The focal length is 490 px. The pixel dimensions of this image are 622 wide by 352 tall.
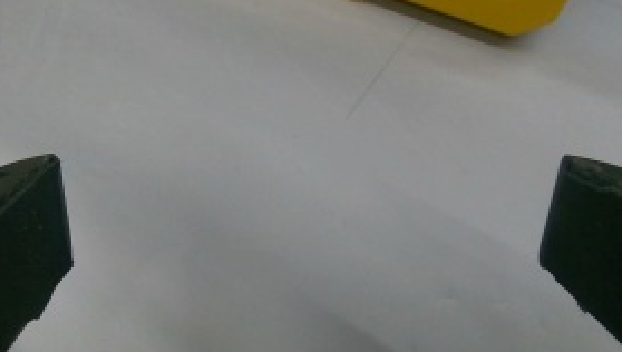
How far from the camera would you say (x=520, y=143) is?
0.17m

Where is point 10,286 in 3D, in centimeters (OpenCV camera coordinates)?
(-4.3, 1.6, 6.6)

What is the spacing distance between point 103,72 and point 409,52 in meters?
0.12

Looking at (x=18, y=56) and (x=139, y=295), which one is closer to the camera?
(x=139, y=295)

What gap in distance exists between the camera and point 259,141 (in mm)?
162

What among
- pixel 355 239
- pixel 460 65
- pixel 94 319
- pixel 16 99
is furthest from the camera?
pixel 460 65

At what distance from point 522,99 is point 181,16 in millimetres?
140

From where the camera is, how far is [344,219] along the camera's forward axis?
14.6cm

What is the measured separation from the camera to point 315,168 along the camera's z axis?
157 mm

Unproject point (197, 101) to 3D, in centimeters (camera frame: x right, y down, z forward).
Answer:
(-4.1, -2.7, 17.1)

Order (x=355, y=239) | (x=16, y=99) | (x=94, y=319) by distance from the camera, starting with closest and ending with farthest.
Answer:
(x=94, y=319), (x=355, y=239), (x=16, y=99)

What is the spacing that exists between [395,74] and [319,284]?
0.09 m

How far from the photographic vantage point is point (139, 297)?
125 millimetres

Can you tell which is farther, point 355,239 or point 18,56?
point 18,56

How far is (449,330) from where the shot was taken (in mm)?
129

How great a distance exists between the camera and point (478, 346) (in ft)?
0.42

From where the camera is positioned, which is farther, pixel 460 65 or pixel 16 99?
pixel 460 65

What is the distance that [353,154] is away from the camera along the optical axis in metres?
0.16

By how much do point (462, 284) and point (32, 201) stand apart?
110 millimetres

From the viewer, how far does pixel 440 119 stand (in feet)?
0.58

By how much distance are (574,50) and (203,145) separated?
15.7cm

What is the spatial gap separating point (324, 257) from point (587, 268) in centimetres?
6.9

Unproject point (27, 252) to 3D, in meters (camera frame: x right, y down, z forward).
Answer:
(-0.043, 0.012, 0.070)
